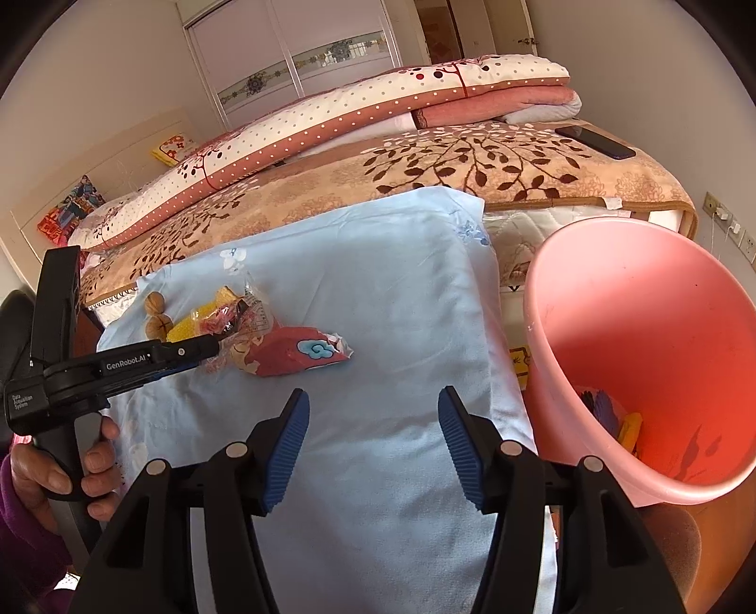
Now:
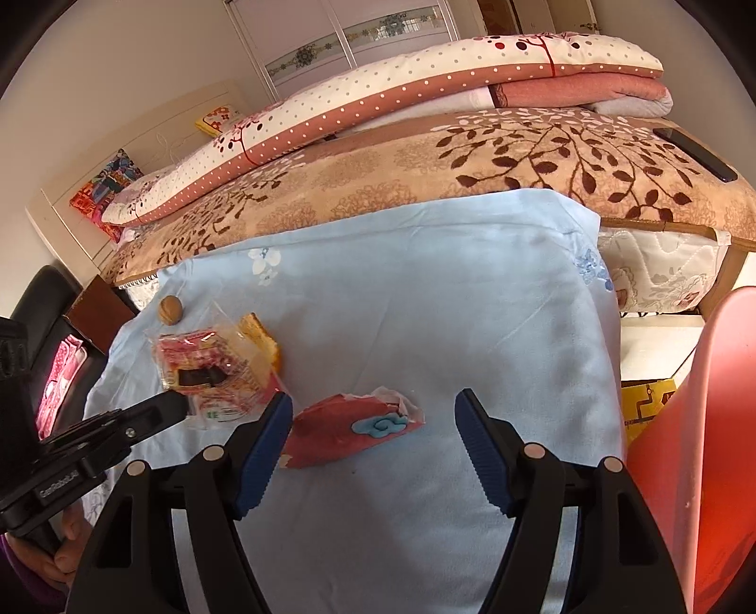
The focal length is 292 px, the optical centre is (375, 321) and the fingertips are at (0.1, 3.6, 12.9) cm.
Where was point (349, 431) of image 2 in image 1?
[295, 349]
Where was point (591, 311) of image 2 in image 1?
[462, 254]
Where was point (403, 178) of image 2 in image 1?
[336, 192]
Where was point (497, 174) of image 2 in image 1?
[407, 182]
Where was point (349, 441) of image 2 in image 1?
[295, 357]
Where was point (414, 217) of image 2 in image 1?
[342, 216]
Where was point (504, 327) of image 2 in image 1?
[400, 272]
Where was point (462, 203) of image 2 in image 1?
[377, 203]
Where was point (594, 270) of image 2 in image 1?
[471, 234]
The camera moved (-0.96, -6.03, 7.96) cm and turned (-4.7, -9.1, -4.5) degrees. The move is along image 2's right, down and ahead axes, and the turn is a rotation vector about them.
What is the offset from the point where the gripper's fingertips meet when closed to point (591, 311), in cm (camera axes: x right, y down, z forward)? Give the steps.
Same point in image 1: (462, 254)
Lens distortion: noticeable, but triangulation still works here
With the camera's turn undone = (462, 254) rotated by (4.7, 9.1, 4.5) degrees = (525, 233)
Shift in y = 233 - 311 = -78 px
Pixels from centre = 233 - 321 = -88 px
Depth = (focal length × move down - pixels from centre × move ahead) / shift = (292 × (-6.03) - (-88) × 7.96) / (-78) = (-1760.76 - (-700.48)) / (-78) = -1060.28 / (-78) = 13.6 cm
Right of the camera ≈ 12.6 cm
Down from the camera ≈ -0.6 cm
Offset = (right, down, depth) - fingertips = (12.6, -0.6, 13.6) - (0.1, 3.6, 12.9) = (12.5, -4.2, 0.7) cm
Between the fingers? no
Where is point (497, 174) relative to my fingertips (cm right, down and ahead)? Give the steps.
Same point in image 1: (407, 182)
Lens distortion: too large to triangulate
Depth by eye ≈ 24.5 cm
Right of the camera ≈ 12.1 cm
Down from the camera ≈ -14.5 cm
Offset = (right, down, depth) - fingertips = (12.1, -14.5, 24.5) - (0.1, 3.6, 12.9) = (12.0, -18.1, 11.6) cm
Between the fingers? no
